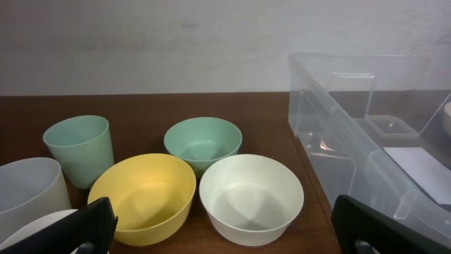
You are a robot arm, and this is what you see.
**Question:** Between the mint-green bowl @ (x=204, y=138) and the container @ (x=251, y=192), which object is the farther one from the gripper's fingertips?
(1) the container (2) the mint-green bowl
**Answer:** (2) the mint-green bowl

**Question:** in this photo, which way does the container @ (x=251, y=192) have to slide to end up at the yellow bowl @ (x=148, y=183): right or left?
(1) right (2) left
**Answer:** (2) left

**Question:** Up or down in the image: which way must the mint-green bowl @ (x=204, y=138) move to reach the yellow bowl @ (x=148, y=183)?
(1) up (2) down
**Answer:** (2) down

